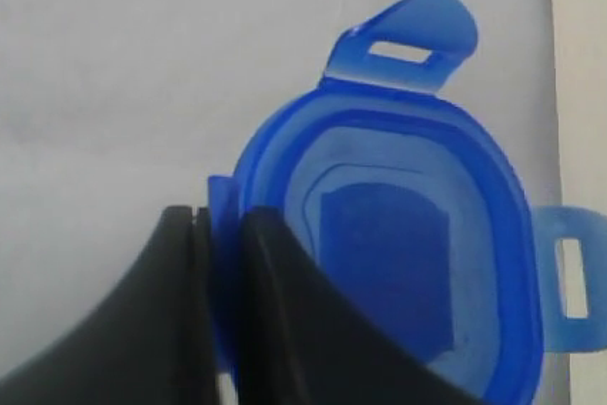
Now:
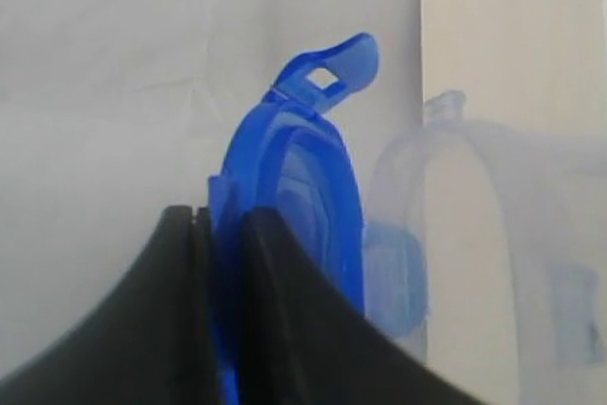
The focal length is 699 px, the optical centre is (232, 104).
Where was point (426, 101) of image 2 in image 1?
[563, 168]
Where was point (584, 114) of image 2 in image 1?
out of view
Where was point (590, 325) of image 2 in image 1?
out of view
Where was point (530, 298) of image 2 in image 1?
out of view
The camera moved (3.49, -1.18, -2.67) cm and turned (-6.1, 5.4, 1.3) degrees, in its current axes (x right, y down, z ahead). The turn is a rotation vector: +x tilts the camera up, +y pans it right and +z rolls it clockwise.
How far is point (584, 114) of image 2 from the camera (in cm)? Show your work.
In image 1: out of view, so can't triangulate
Depth ≈ 36.2 cm
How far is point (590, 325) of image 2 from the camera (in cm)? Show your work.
In image 1: out of view, so can't triangulate
Depth ≈ 35.5 cm
